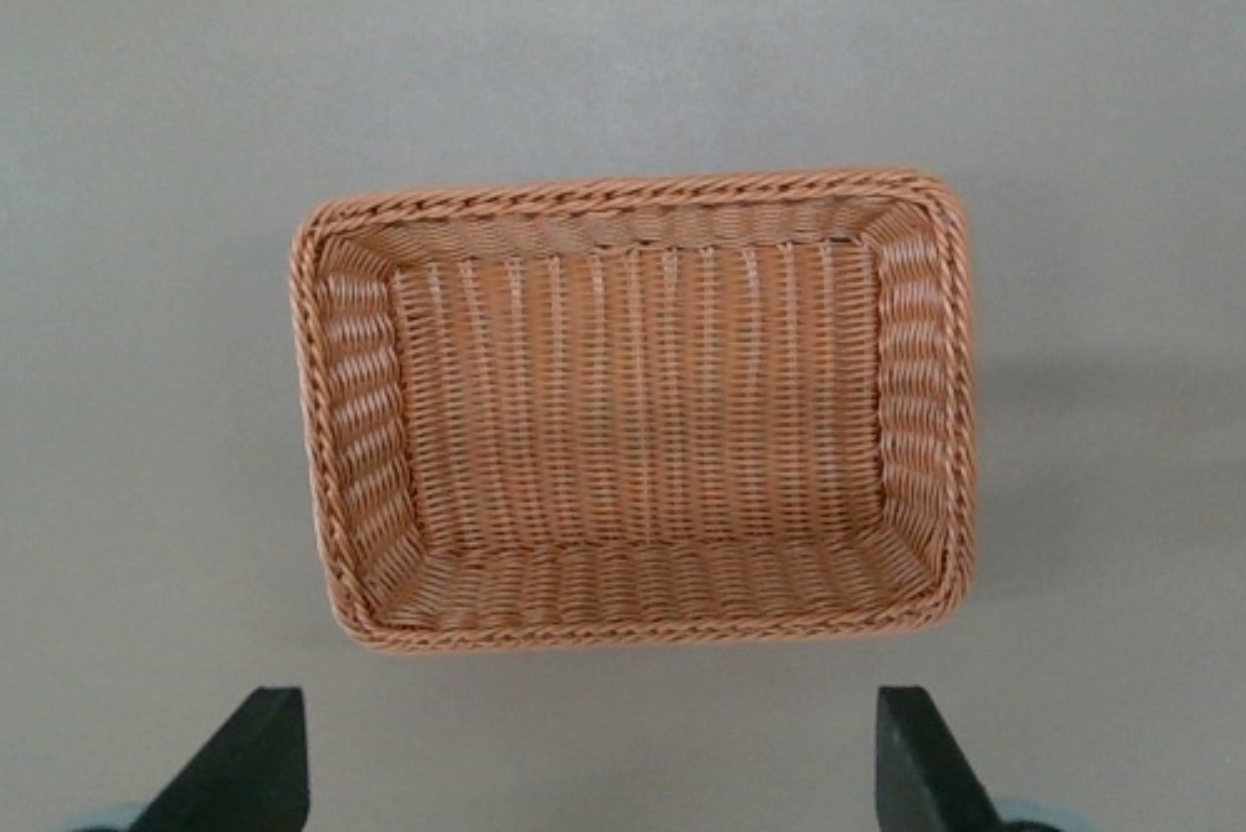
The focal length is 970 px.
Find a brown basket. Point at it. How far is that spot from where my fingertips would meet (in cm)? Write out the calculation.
Where the fingertips would meet: pixel (593, 709), depth ≈ 16.4 cm
Brown basket: pixel (615, 408), depth ≈ 55.3 cm
Ahead = object depth - fingertip depth = 55.3 - 16.4 = 38.9 cm
Right of the fingertips ≈ -1.2 cm
Down from the fingertips ≈ -2.5 cm
Distance = sqrt(ahead^2 + right^2 + down^2) = sqrt(38.9^2 + (-1.2)^2 + (-2.5)^2) = 39.0 cm
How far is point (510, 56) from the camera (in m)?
0.529
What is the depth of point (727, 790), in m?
0.582
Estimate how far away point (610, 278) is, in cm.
54.3
